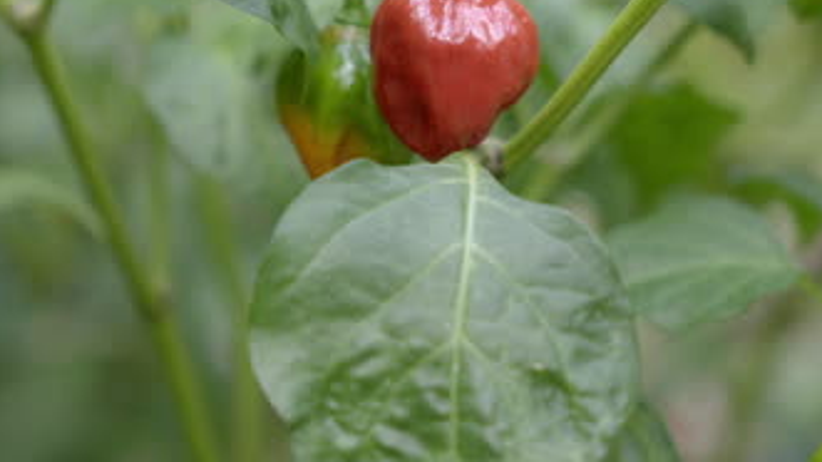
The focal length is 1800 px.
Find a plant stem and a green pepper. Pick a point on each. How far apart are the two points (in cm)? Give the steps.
Plant stem: pixel (617, 38), depth ≈ 37.7 cm
Green pepper: pixel (334, 105), depth ≈ 39.5 cm
Offset in the image plane ≈ 6.1 cm
Depth offset = 39.5 - 37.7 = 1.8 cm
Distance = sqrt(offset in the image plane^2 + depth offset^2) = sqrt(6.1^2 + 1.8^2) = 6.4 cm
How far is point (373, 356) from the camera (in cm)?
33.9
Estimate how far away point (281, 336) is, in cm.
34.2
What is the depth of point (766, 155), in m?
0.735
